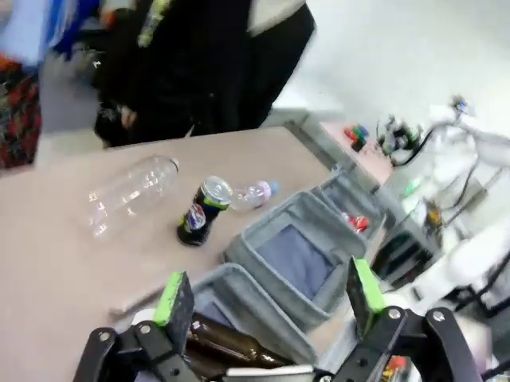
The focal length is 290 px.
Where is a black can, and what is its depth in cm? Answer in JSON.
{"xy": [213, 196], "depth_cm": 45.4}
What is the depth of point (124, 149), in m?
0.586
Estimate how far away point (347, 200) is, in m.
0.975
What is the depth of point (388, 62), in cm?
297.8
